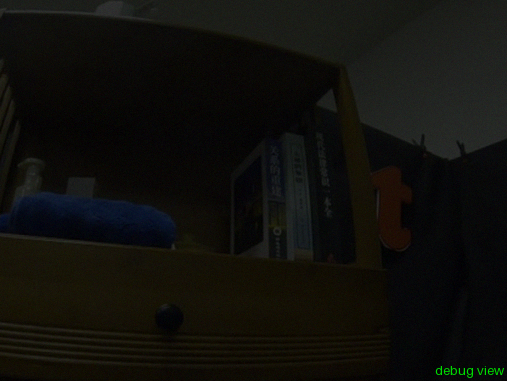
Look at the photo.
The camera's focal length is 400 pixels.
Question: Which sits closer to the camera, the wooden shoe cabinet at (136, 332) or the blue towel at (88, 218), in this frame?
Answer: The wooden shoe cabinet

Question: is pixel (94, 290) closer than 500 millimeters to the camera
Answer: Yes

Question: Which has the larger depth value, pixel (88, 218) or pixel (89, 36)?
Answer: Pixel (89, 36)

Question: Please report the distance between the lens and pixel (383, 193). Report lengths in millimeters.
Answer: 1037 millimeters

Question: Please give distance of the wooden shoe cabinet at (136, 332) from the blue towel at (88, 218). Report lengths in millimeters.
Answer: 144 millimeters

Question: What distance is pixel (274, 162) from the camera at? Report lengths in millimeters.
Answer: 630 millimeters

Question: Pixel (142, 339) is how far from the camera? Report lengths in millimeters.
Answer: 306 millimeters

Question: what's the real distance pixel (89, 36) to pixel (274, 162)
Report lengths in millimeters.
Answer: 394 millimeters

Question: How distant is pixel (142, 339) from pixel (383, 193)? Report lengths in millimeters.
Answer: 874 millimeters

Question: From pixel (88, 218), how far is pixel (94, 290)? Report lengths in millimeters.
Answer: 96 millimeters

